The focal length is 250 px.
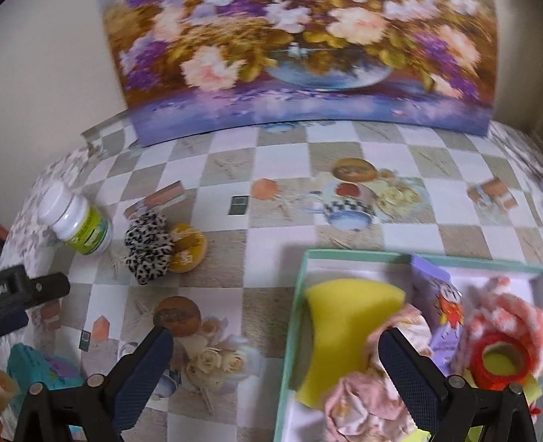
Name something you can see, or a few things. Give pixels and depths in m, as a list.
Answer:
- green box (289, 334): 0.158 m
- flower painting (297, 48): 0.266 m
- yellow disc (188, 247): 0.226 m

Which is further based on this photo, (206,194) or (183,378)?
(206,194)

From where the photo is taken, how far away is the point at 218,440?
14.0 centimetres

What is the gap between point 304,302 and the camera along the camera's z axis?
7.44 inches

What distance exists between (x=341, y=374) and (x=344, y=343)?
0.84 inches

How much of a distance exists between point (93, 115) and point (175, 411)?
58.1 centimetres

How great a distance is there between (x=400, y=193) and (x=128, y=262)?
0.289m

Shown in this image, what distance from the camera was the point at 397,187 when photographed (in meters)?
0.249

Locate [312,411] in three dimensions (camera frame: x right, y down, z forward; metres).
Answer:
(0.031, 0.143, 0.145)

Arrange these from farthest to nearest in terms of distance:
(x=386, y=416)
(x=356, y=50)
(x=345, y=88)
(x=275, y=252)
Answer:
(x=345, y=88), (x=356, y=50), (x=275, y=252), (x=386, y=416)

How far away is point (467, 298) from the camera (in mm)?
169

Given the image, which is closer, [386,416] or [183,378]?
[386,416]

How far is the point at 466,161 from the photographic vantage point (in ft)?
0.850

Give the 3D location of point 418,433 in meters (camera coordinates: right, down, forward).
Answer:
(0.098, 0.133, 0.093)

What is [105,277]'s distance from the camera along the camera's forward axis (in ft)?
0.802

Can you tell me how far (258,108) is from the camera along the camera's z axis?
12.91 inches

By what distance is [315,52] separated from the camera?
0.267 m

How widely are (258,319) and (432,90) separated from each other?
378mm
